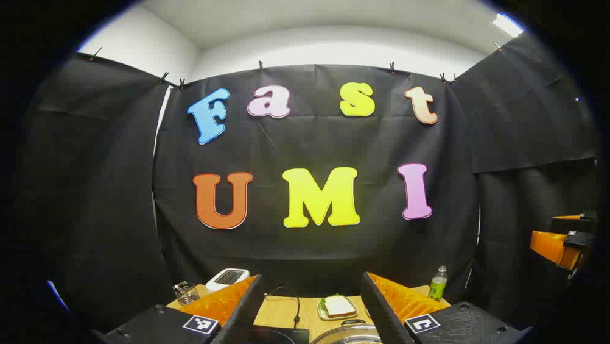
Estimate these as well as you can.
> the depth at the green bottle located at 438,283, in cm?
42.5 centimeters.
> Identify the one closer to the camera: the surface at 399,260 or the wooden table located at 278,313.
The wooden table located at 278,313, by the look of it.
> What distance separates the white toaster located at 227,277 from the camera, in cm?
Estimated at 58.6 centimeters.
